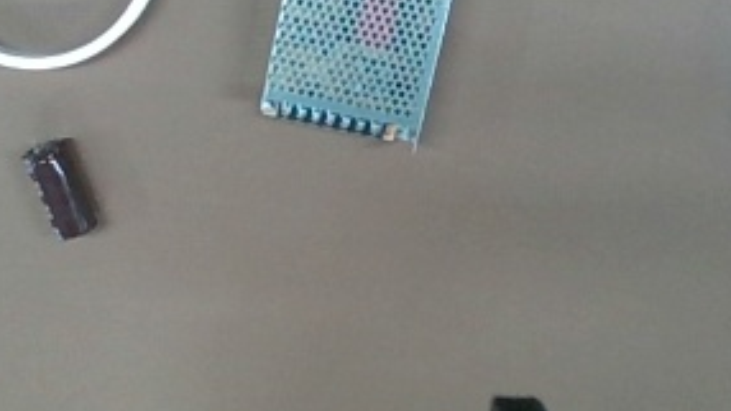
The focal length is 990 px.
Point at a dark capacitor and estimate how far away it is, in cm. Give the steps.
Pixel: (60, 187)
Edges: (46, 144), (78, 236)
Size in pixels = √((78 − 46)² + (236 − 144)²) = 97 px
True size ≈ 6.4 cm
Distance = focal length × true size / size in pixels = 990 × 6.4 / 97 = 65.3 cm
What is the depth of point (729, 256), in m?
0.65
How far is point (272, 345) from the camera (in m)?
0.67
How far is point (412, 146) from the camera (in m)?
0.65
